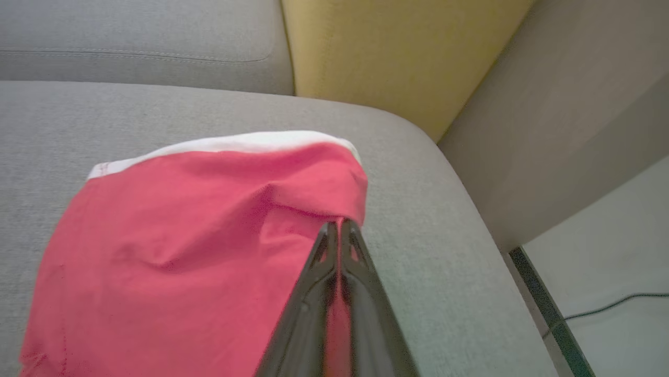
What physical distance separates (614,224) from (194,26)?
846mm

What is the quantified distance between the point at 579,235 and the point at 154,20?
0.90m

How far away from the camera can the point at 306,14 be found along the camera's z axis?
40.2cm

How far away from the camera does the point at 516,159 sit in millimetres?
423

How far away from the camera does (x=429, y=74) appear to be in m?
0.39

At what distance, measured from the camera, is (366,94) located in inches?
16.02

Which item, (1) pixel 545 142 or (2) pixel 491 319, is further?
(1) pixel 545 142

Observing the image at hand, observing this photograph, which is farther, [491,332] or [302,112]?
[302,112]

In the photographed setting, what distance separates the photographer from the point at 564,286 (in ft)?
1.90

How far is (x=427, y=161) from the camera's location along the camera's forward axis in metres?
0.33

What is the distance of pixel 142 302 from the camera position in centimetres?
14.0

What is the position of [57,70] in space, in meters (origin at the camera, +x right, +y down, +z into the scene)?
(-0.384, -0.193, 0.335)

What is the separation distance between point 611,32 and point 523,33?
0.392ft

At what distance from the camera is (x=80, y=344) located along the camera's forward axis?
0.13 m

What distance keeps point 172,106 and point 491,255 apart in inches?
13.77

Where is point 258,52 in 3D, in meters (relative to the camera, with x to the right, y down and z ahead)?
(-0.130, -0.268, 0.434)

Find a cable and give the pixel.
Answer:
(602,309)

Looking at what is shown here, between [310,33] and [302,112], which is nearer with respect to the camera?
[302,112]
